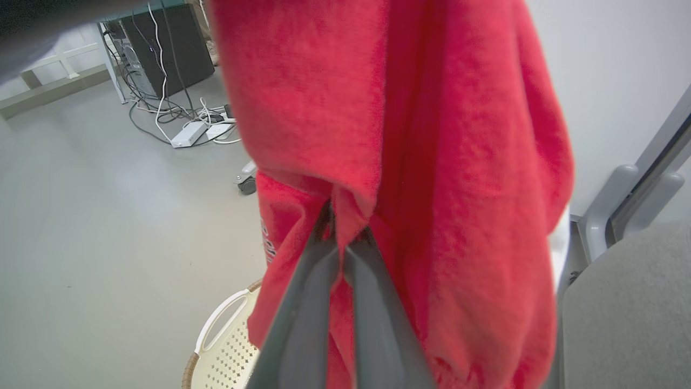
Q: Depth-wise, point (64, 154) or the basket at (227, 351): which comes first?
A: the basket at (227, 351)
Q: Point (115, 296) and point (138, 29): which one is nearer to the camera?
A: point (115, 296)
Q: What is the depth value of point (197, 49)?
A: 182 cm
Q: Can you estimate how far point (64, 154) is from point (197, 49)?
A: 109 cm
